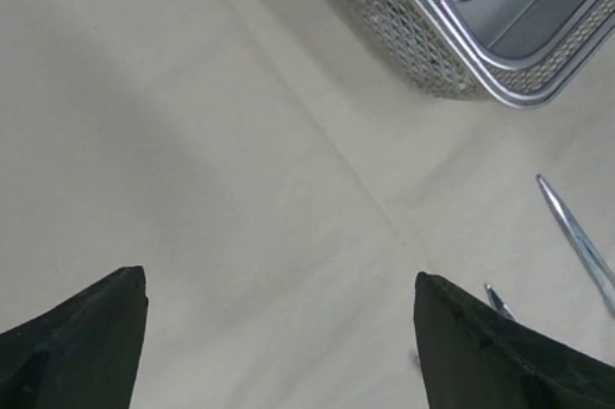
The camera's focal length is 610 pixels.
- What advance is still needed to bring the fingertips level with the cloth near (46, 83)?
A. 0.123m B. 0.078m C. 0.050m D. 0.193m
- A. 0.123m
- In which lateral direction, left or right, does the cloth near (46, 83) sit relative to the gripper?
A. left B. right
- A. left
